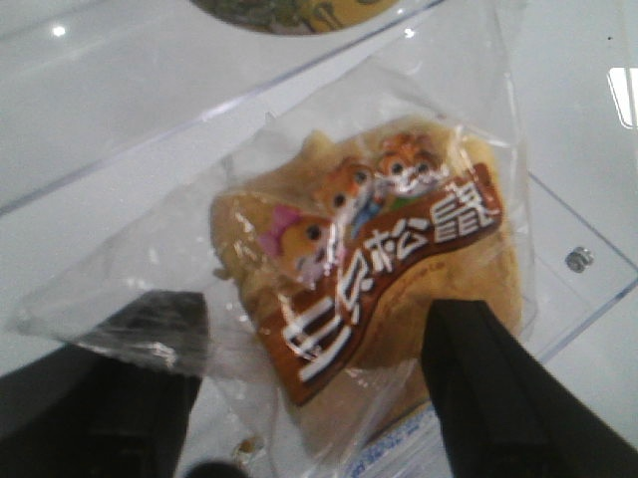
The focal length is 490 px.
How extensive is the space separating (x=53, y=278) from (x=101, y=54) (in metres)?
0.194

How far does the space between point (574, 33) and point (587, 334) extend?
26.3cm

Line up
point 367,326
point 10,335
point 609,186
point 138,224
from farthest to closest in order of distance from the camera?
point 609,186
point 138,224
point 10,335
point 367,326

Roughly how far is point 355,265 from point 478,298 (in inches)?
1.44

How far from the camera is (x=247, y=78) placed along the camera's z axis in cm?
37.9

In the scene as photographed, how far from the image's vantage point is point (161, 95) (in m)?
0.370

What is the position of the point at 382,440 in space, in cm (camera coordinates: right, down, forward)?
(1.5, 5.5, 12.0)

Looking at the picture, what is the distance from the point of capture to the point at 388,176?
0.119 metres

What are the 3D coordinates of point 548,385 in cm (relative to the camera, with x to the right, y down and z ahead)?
(3.8, 2.8, 8.2)

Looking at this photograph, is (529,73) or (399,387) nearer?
(399,387)

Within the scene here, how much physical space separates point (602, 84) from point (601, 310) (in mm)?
191

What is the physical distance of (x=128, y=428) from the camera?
0.070 meters

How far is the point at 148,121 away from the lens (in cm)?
35.6

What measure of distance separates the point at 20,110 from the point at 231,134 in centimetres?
15.7

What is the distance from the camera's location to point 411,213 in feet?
0.385

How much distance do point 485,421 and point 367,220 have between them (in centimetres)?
5.2

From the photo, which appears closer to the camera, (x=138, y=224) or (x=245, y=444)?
(x=245, y=444)

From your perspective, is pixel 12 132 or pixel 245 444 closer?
pixel 245 444

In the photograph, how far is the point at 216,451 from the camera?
0.239m

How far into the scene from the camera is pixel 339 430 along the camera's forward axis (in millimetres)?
112

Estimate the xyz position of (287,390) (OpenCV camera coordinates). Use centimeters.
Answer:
(-0.7, 3.7, 10.4)

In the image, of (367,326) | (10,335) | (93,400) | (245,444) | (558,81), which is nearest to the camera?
(93,400)

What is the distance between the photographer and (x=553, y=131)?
354mm
